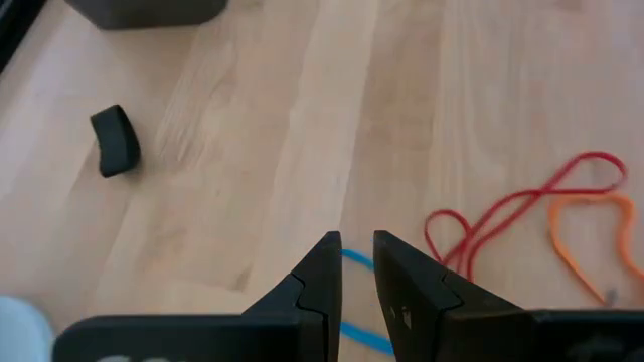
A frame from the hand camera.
<question>Exercise: find the lateral displacement from the fingertips to the small black block at (119, 146).</question>
<answer>14.5 centimetres left.</answer>
<question>Where along the depth axis is the small black block at (119, 146), counting from the camera?</question>
<answer>About 21.1 centimetres.</answer>
<question>How far above or below the gripper's pointing line does the small black block at (119, 146) sit in the in-hand camera?</question>
<answer>0.7 centimetres up.</answer>
